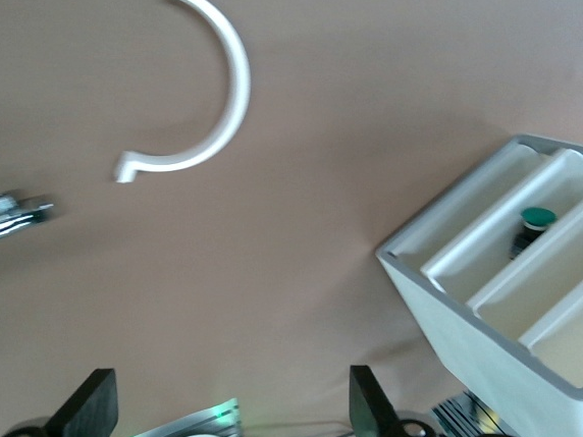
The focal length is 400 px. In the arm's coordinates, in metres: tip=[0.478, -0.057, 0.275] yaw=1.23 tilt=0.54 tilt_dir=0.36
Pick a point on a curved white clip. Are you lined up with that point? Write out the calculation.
Curved white clip: pixel (133, 161)
Spot straight below the gripper: (149, 173)
Offset right in the picture ≈ -0.014 m
Offset up in the picture ≈ 0.012 m
Picture right, in the arm's axes = (cos(yaw), sin(yaw)) = (cos(1.23), sin(1.23)) = (0.334, 0.942)
Picture up, in the arm's axes = (-sin(yaw), cos(yaw)) = (-0.942, 0.334)
Move = offset right × picture right + offset up × picture up = -0.014 × (0.334, 0.942) + 0.012 × (-0.942, 0.334) = (-0.016, -0.009) m
Target = tip + move = (0.478, -0.057) + (-0.016, -0.009) = (0.462, -0.066) m
Length of the move = √((-0.016)² + (-0.009)²) = 0.018 m
Lined up (within 0.02 m)? 0.018 < 0.02, so yes
